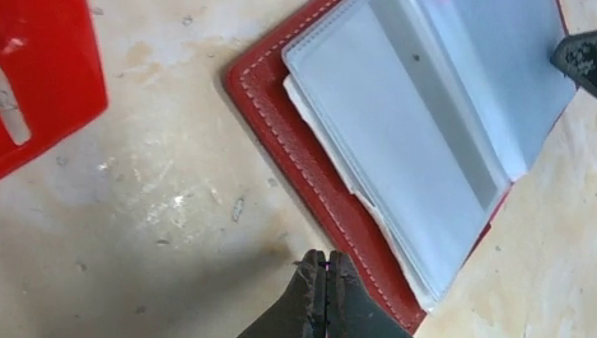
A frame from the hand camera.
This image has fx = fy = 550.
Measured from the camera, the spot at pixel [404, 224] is 171 mm away.
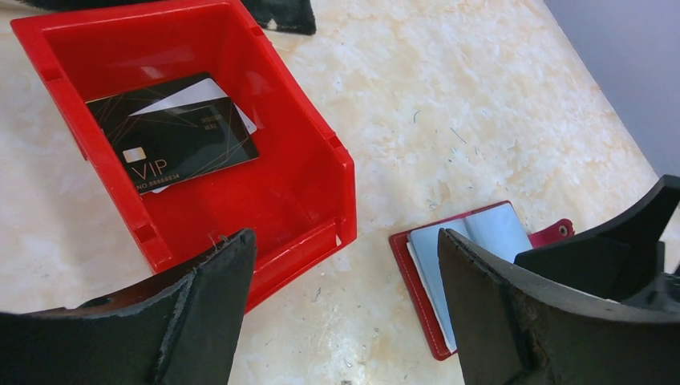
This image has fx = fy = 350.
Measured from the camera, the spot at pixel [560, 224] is 337 mm away.
